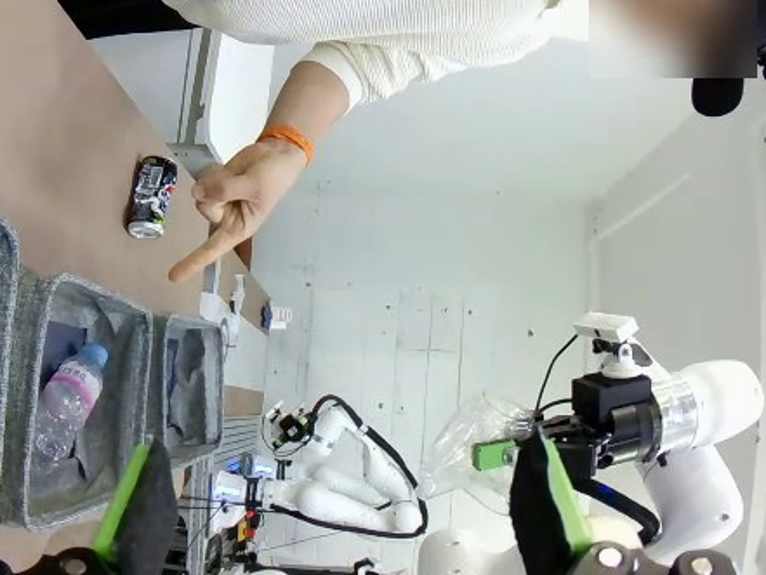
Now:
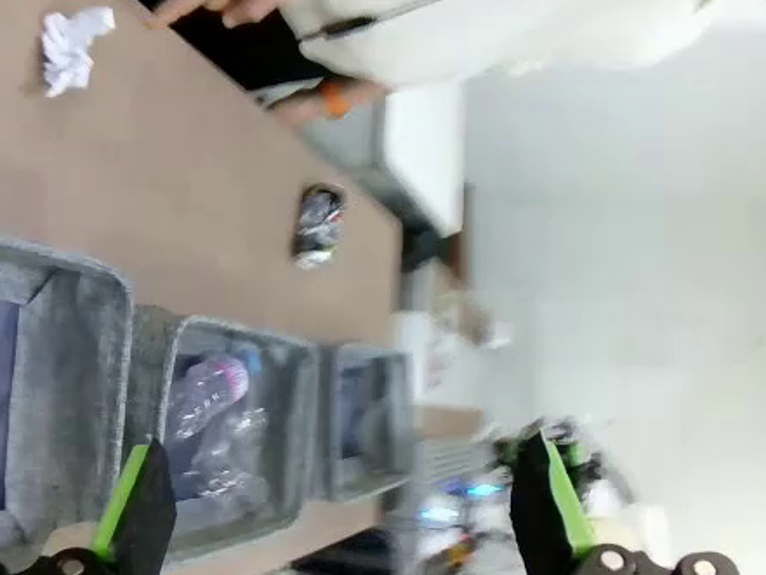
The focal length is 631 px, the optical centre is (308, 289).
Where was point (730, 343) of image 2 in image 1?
[507, 333]
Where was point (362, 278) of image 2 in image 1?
[179, 252]
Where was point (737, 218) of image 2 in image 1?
[519, 218]
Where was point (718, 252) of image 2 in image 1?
[498, 249]
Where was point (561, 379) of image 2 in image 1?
[340, 363]
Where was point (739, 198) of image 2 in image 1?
[522, 200]
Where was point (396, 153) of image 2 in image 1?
[210, 132]
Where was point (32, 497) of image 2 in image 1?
out of view
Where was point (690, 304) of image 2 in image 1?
[468, 296]
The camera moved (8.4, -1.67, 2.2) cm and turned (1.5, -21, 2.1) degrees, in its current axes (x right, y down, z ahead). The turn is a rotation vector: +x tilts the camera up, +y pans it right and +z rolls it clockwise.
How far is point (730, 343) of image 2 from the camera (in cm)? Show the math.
Same point in image 1: (507, 333)
Lens distortion: too large to triangulate
Estimated depth ≈ 302.8 cm
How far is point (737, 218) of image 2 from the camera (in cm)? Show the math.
Same point in image 1: (519, 218)
Lens distortion: too large to triangulate
Estimated depth ≈ 311.6 cm
